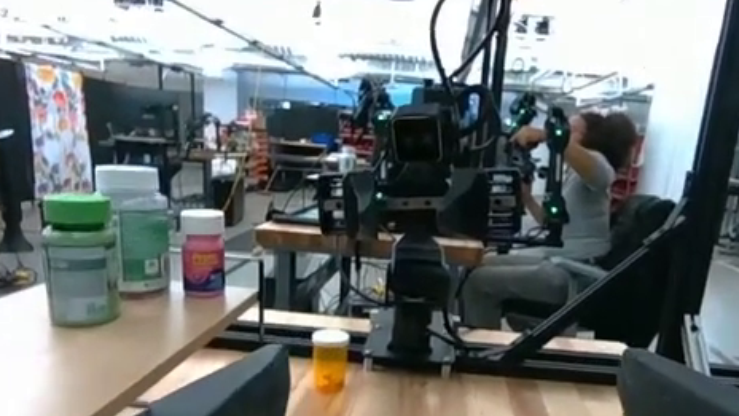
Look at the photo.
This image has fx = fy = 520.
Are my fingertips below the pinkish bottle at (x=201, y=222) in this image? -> Yes
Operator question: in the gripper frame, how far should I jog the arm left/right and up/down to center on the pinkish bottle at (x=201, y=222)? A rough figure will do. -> Left by 0.22 m; down by 0.06 m
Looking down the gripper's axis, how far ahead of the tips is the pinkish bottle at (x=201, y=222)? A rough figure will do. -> About 0.37 m
